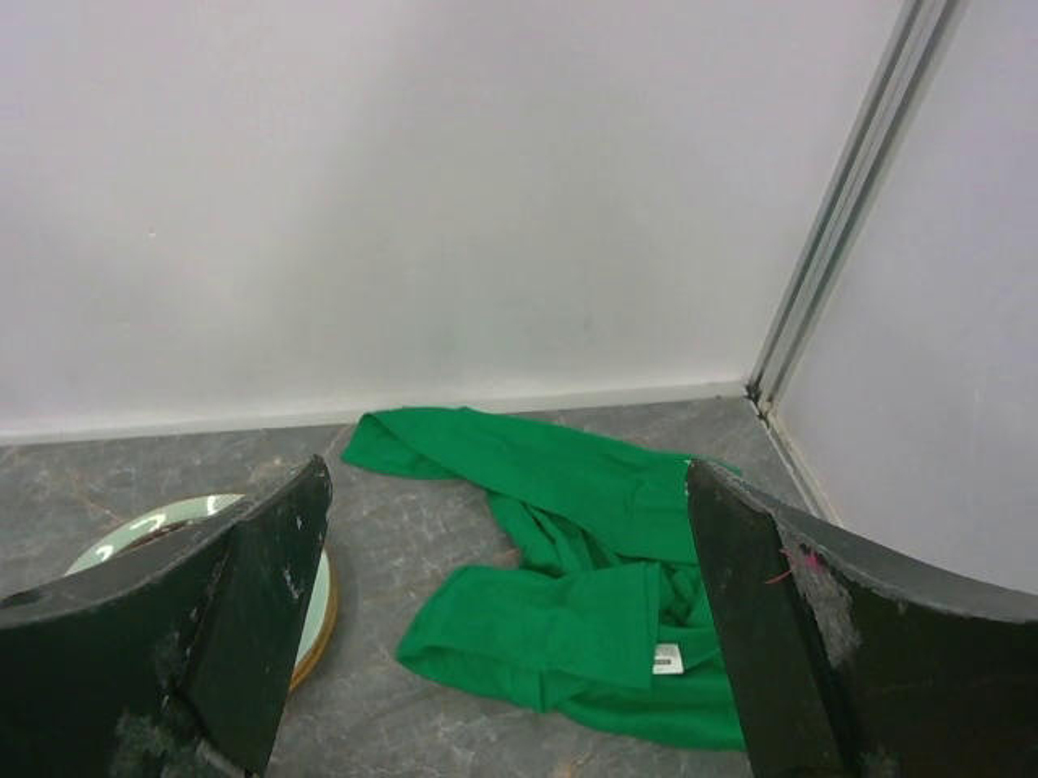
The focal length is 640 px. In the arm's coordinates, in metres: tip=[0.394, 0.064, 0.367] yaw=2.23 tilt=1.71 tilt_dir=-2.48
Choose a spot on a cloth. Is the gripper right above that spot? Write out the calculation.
Cloth: pixel (557, 632)
Where the gripper would land: below the picture
Error right in the picture ≈ 0.041 m
Error up in the picture ≈ 0.120 m
Picture right, in the arm's axes = (cos(yaw), sin(yaw)) = (cos(2.23), sin(2.23)) = (-0.612, 0.790)
Picture up, in the arm's axes = (-sin(yaw), cos(yaw)) = (-0.790, -0.612)
Move = error right * picture right + error up * picture up = 0.041 * (-0.612, 0.790) + 0.120 * (-0.790, -0.612) = (-0.120, -0.041) m
Goal = tip + move = (0.394, 0.064) + (-0.120, -0.041) = (0.274, 0.023) m
Length of the move = sqrt((-0.120)^2 + (-0.041)^2) = 0.127 m
Lined up (within 0.02 m)? 0.127 >= 0.02, so no
